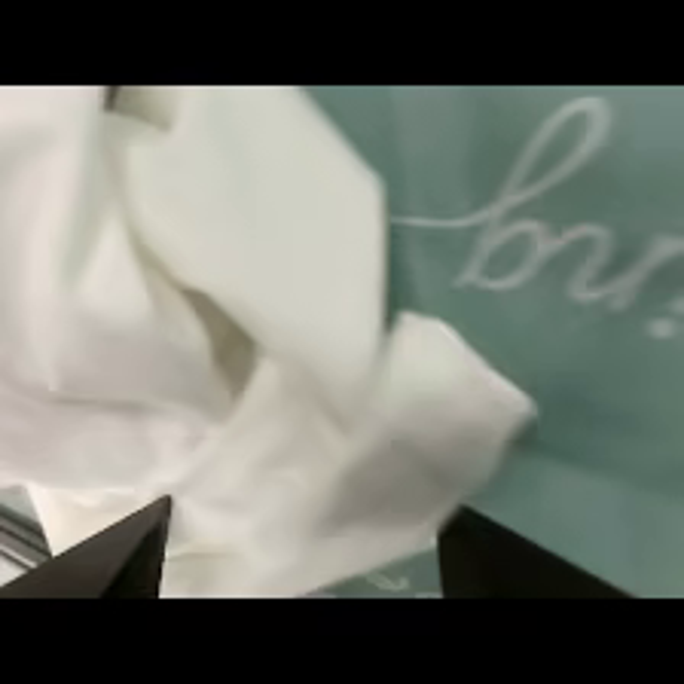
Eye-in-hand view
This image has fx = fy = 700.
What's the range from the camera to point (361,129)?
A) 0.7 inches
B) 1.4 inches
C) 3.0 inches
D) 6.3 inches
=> D
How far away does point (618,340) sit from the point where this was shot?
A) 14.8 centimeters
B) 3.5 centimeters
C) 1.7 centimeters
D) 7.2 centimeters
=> A
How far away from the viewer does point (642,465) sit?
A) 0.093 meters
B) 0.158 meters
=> B
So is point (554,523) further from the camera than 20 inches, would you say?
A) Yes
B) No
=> B
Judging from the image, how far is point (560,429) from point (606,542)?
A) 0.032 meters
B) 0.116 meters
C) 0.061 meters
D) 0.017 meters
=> A
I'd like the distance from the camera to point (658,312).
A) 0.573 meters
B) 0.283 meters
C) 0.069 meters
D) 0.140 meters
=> D
